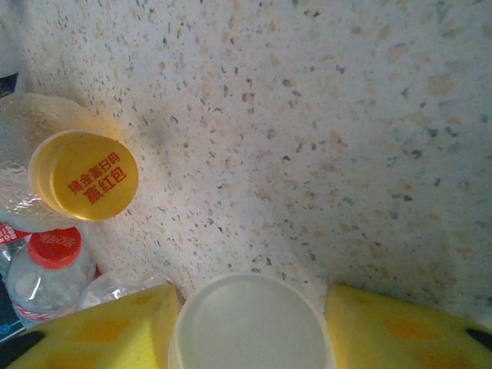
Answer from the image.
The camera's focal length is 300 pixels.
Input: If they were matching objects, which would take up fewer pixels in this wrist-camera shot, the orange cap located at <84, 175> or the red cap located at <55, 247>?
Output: the red cap
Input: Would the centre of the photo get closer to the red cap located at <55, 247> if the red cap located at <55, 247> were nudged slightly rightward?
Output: yes
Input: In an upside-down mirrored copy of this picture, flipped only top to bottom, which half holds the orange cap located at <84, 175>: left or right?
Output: left
